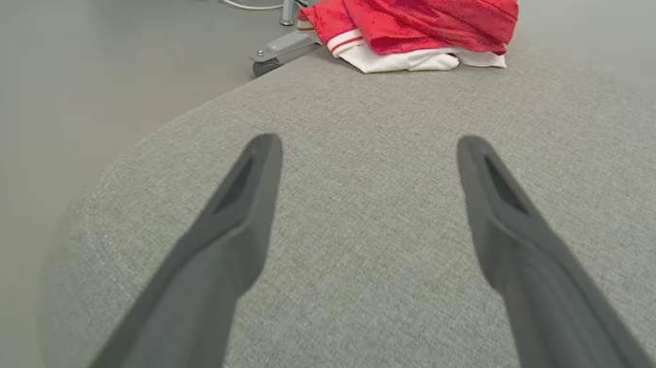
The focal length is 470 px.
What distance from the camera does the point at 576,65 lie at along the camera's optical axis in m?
0.434

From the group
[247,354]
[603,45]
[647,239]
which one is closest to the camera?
[247,354]

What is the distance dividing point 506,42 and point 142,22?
125.6 cm

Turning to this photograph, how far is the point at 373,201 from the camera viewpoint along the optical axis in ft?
0.904

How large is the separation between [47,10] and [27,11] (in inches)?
2.00

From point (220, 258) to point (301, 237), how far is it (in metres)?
0.182

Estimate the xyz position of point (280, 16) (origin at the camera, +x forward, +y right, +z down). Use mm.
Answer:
(1431, -154, -525)

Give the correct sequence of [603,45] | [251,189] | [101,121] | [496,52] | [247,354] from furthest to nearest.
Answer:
[101,121] → [603,45] → [496,52] → [247,354] → [251,189]

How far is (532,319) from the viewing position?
0.068 metres

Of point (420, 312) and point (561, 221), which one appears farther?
point (561, 221)

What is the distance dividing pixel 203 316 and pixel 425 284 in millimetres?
184

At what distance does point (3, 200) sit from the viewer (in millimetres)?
894

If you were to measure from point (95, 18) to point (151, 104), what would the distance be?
463 millimetres

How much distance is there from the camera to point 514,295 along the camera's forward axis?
0.246 ft

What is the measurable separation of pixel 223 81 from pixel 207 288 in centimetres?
117.0

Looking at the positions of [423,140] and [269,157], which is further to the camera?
[423,140]

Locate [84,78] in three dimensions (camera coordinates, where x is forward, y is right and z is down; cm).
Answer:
(117.1, -59.0, -25.8)

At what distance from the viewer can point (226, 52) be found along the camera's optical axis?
128.7 centimetres

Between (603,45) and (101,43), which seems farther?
(101,43)

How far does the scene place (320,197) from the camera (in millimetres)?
278

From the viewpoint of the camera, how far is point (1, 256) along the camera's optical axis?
77.3cm

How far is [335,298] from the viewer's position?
0.779ft

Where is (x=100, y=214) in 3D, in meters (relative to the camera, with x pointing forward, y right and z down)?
(0.273, -0.124, 0.016)
